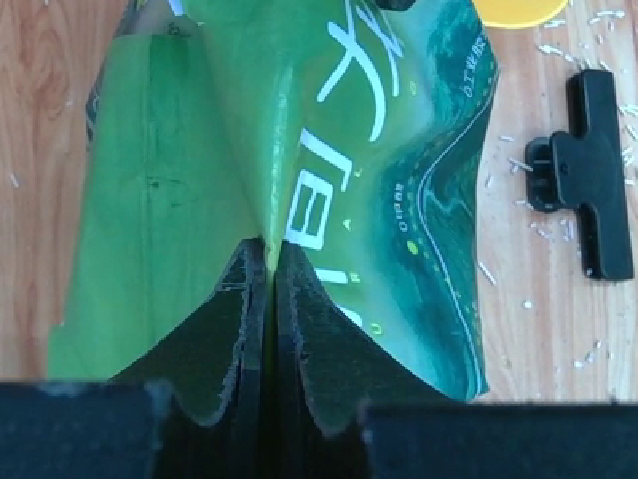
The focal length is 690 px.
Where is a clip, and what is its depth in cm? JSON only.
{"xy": [584, 173], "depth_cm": 31.7}
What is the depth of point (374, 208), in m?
0.188
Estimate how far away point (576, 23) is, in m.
0.345
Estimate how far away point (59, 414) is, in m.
0.033
